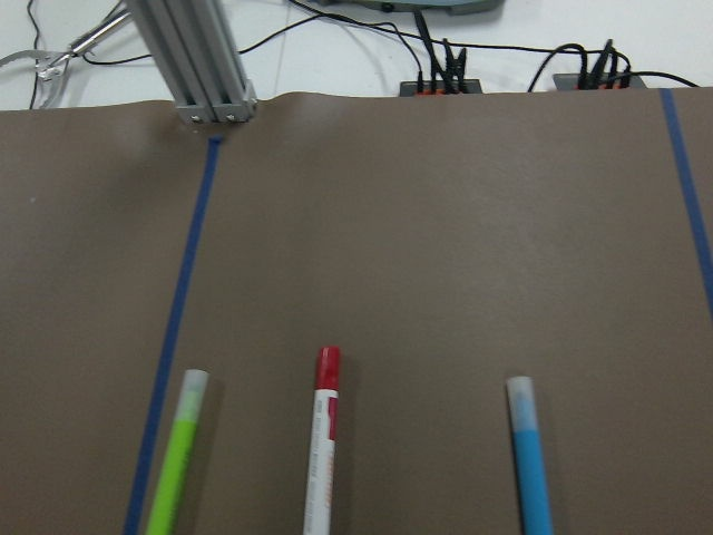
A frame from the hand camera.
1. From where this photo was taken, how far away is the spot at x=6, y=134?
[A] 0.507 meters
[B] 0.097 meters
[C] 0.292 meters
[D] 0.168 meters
A
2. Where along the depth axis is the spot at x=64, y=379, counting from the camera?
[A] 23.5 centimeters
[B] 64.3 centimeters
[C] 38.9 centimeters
C
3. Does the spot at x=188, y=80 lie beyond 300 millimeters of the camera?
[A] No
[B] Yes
B
